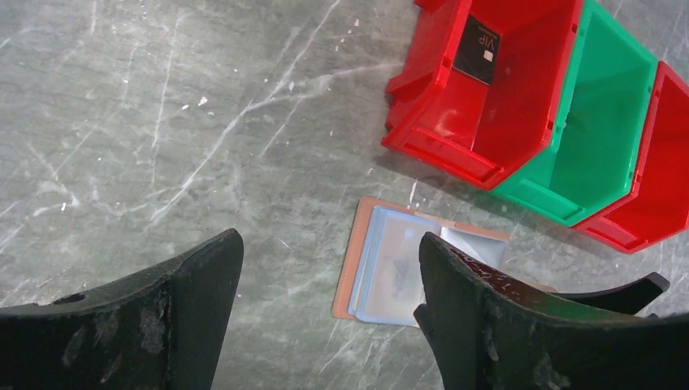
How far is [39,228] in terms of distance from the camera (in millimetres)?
216

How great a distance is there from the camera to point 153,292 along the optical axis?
83mm

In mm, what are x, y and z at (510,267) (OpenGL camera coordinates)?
(182, -77, -380)

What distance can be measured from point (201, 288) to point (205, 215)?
0.522 feet

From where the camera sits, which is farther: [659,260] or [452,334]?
[659,260]

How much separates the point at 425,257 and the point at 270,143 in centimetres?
17.2

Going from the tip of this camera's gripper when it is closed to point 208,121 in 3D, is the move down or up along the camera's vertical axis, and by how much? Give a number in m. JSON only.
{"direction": "up", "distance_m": 0.072}

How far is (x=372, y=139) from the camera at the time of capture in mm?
307

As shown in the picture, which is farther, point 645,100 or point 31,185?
point 645,100

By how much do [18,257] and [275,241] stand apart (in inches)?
6.26

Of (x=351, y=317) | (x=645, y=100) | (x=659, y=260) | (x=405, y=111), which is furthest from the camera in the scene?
(x=659, y=260)

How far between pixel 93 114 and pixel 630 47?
1.484 ft

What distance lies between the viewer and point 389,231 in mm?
299

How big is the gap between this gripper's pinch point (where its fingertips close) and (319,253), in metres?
0.14

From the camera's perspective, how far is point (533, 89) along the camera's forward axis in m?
0.30

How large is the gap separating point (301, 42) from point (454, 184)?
193 millimetres

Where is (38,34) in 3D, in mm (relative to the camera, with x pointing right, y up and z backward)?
(-187, 99, -213)

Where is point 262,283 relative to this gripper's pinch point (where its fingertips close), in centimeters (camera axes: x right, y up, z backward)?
(-5.7, -4.9, -12.3)

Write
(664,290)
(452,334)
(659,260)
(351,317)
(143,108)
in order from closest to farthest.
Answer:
1. (452,334)
2. (664,290)
3. (143,108)
4. (351,317)
5. (659,260)

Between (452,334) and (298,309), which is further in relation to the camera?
(298,309)

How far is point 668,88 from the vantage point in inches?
14.50

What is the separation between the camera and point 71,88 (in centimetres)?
22.0

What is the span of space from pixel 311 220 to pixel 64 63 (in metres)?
0.19

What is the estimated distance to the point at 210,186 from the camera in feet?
0.84

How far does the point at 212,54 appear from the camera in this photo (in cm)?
25.3

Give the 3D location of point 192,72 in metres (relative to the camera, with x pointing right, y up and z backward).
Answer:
(-0.107, 0.088, -0.248)

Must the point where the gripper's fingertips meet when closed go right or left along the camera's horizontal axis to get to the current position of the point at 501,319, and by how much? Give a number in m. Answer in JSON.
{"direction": "right", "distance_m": 0.040}
